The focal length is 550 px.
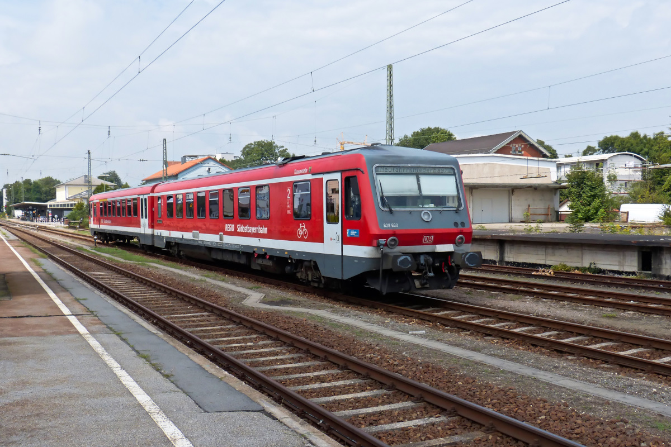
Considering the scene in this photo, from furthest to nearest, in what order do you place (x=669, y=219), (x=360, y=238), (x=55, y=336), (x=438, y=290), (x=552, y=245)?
1. (x=669, y=219)
2. (x=552, y=245)
3. (x=438, y=290)
4. (x=360, y=238)
5. (x=55, y=336)

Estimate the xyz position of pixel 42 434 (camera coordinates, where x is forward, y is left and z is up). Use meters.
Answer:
(4.53, 2.42, -1.75)

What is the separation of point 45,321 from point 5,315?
1.09 meters

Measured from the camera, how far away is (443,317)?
9836 mm

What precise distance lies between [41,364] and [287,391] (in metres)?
3.28

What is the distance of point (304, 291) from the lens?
13758 millimetres

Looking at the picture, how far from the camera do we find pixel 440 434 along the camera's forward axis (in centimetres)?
487

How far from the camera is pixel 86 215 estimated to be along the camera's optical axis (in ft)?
199

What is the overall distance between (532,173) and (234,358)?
49.3 metres

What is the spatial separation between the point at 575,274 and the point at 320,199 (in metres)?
8.84

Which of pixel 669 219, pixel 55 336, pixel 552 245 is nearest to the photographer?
pixel 55 336

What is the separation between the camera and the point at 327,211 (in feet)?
39.1

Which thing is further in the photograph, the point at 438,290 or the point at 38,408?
the point at 438,290

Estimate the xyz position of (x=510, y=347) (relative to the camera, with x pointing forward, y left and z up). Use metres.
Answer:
(8.15, -2.60, -1.85)

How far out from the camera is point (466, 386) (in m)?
6.11

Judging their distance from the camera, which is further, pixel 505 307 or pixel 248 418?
pixel 505 307

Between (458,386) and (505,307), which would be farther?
(505,307)

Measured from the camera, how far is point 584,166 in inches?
2527

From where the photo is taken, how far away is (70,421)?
191 inches

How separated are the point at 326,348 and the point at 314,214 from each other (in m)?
5.34

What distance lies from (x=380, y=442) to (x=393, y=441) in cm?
36

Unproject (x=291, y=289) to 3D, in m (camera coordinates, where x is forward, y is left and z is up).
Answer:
(14.27, 1.16, -1.71)

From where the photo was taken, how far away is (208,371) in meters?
6.72
